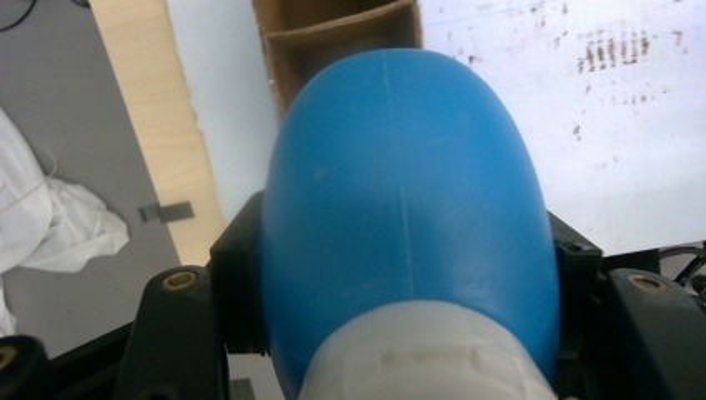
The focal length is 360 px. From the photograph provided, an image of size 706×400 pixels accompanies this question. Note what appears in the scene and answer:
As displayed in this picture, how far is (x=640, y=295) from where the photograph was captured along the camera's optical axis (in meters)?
0.067

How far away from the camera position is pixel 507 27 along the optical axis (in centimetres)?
37.1

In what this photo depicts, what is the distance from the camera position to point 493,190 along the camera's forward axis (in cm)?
7.0

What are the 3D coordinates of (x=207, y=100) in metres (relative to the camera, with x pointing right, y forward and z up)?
(-0.164, 0.403, 0.112)

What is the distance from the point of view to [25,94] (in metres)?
1.057

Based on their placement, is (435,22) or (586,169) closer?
(435,22)

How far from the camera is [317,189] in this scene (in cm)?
7.2

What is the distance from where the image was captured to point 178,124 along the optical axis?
421 mm

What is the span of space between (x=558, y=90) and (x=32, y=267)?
1.526 m

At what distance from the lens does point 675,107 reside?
393mm

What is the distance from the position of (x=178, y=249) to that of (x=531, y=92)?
0.463 meters

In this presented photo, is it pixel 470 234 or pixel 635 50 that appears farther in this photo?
pixel 635 50

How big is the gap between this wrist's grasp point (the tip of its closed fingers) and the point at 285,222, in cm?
4.7

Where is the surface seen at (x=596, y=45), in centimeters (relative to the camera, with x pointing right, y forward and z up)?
(25.5, 37.6, 16.2)

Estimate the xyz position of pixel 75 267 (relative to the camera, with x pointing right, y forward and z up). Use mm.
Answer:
(-917, 1184, -221)

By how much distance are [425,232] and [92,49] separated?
1.308m

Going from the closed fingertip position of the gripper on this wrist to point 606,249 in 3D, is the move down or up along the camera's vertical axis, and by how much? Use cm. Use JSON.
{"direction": "down", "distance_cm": 5.2}

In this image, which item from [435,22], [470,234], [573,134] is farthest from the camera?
[573,134]

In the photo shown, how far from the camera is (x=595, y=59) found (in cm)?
37.9

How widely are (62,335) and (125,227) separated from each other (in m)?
0.512

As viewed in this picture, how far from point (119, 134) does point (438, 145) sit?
1.270m

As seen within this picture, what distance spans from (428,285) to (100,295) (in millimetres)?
1510

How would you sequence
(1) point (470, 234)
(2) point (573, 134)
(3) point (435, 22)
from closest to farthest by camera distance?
(1) point (470, 234), (3) point (435, 22), (2) point (573, 134)

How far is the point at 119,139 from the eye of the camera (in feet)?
3.598

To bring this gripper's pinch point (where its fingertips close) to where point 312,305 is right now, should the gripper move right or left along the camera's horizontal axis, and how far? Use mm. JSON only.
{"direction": "left", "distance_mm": 17}

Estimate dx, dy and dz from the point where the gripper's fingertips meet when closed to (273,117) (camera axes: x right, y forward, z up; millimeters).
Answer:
(-99, 293, 101)

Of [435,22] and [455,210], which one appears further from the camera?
[435,22]
